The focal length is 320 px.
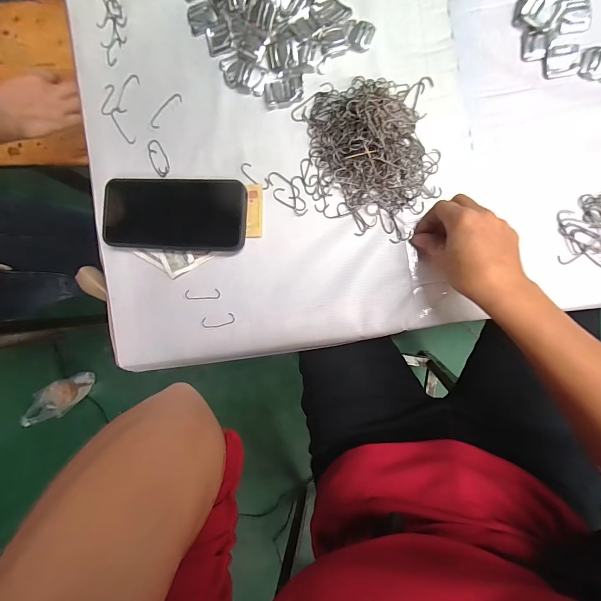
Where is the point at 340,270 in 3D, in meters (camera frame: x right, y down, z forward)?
(0.046, -0.035, 0.359)

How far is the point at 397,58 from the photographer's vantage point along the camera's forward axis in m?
0.351

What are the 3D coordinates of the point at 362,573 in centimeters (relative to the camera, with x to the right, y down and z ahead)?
(4.0, 17.4, 20.1)

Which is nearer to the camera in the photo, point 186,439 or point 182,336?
point 186,439

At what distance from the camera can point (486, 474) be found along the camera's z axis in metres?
0.295

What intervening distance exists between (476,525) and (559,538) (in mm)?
91

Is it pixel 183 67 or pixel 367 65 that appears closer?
pixel 367 65

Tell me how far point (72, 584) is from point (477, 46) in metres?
0.506

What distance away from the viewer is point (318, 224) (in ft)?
1.197

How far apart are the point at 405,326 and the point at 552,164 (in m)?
0.229

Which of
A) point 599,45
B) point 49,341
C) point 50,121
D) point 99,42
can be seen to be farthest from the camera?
point 49,341

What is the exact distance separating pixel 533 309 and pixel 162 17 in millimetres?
519

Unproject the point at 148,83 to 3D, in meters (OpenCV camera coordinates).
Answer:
(-0.187, -0.267, 0.400)

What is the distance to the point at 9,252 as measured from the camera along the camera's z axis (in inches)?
18.59

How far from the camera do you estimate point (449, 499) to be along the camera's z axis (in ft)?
0.964

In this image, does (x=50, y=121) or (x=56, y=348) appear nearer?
(x=50, y=121)

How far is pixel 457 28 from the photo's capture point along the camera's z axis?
342mm

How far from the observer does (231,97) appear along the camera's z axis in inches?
15.00

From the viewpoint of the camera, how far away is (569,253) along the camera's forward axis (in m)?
0.325

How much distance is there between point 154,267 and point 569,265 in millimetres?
465

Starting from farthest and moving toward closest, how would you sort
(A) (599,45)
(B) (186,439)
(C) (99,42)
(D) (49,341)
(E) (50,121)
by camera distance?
(D) (49,341)
(E) (50,121)
(C) (99,42)
(A) (599,45)
(B) (186,439)

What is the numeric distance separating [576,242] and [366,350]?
0.259 m

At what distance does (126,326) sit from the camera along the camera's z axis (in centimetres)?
40.0
